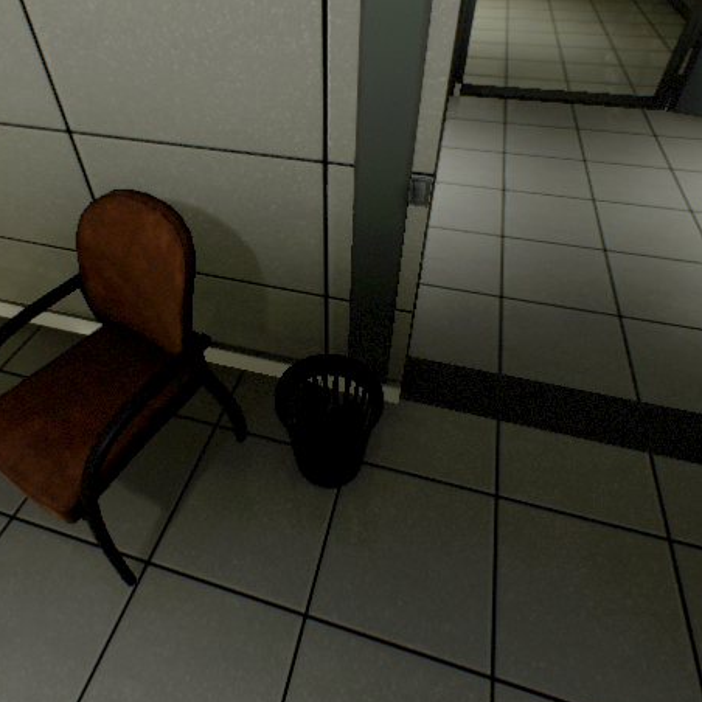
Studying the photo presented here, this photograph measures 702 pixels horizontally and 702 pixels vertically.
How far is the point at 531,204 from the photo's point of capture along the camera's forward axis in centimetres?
293

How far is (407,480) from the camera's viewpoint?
1.76 meters

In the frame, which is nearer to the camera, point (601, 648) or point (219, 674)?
point (219, 674)

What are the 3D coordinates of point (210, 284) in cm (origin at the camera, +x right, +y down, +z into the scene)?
(-52, -25, 175)

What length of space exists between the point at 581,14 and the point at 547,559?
6.53 m

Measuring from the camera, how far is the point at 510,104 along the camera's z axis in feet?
12.8

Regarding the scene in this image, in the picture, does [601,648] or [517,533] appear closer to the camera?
[601,648]

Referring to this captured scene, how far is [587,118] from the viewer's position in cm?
374

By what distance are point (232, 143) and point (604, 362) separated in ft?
5.59

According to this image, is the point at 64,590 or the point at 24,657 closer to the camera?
the point at 24,657

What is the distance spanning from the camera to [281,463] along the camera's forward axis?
1777 mm

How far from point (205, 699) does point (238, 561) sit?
33 centimetres

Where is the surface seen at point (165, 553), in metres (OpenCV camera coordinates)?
(-0.58, 0.61, 1.56)

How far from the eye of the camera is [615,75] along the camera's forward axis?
4366 mm

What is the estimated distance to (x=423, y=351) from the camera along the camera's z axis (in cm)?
214

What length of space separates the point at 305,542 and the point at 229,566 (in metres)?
0.24

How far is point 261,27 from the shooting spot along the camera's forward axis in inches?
41.9

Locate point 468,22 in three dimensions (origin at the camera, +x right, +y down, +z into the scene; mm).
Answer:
(885, -2516, 3628)

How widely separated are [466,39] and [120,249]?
140 inches

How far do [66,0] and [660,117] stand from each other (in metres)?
4.13

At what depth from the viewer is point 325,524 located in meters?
1.65

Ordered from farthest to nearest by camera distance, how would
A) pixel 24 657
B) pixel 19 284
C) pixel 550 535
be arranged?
pixel 19 284
pixel 550 535
pixel 24 657

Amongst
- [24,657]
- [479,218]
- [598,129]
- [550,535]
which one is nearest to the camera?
[24,657]
